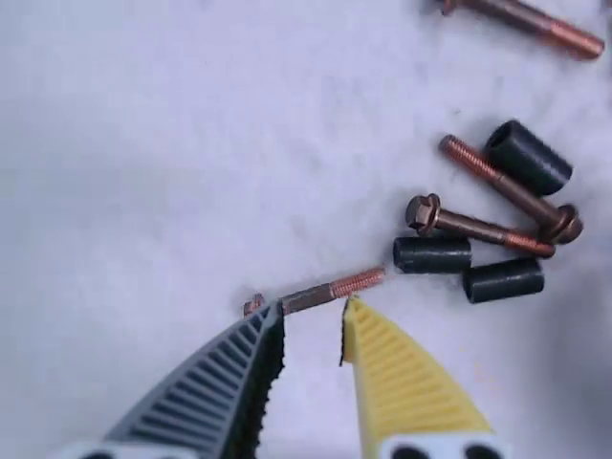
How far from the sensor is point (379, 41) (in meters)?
0.184

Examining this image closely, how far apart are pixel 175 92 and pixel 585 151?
0.615ft

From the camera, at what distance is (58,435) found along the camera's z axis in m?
0.261

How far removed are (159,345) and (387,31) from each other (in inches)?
7.68

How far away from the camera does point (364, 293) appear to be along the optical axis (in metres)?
0.223

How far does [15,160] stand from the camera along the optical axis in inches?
8.13

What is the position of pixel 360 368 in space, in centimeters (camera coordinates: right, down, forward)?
(1.3, 3.3, 10.2)

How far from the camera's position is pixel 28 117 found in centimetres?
20.0

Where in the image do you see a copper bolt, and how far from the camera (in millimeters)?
[315,294], 215 millimeters

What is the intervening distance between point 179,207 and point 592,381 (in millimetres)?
239

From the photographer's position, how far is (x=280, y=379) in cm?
24.2

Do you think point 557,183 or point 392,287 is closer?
point 557,183

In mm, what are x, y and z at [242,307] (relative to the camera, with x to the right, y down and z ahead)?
(-35, 41, 228)

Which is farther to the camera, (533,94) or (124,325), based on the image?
(124,325)

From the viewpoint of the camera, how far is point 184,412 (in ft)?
0.278

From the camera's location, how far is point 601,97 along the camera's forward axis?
189mm

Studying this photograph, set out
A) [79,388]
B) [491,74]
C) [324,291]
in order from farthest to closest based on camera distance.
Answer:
[79,388], [324,291], [491,74]

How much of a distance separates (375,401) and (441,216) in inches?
4.90
